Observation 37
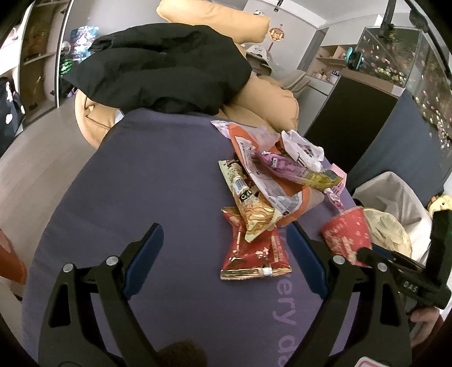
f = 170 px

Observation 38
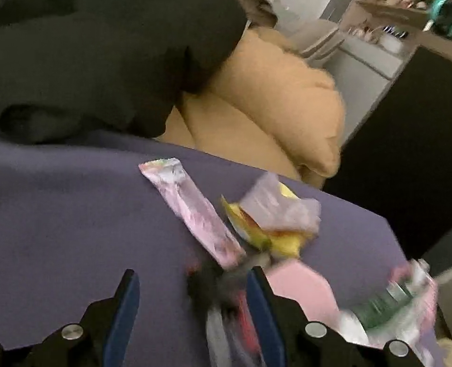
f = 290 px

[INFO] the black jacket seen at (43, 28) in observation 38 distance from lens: 200 millimeters
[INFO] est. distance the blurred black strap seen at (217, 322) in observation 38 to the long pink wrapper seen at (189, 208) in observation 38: 91 millimeters
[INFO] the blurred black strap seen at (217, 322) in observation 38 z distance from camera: 152 millimeters
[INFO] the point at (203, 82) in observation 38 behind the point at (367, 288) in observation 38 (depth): 254 millimeters
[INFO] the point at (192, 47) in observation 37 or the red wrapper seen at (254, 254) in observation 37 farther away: The point at (192, 47) in observation 37
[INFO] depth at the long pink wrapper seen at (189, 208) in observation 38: 216 millimeters
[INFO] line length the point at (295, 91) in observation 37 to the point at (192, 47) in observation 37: 2087 millimeters
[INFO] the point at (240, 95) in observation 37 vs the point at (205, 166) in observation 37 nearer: The point at (205, 166) in observation 37
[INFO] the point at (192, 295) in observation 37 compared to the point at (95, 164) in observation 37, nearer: The point at (192, 295) in observation 37
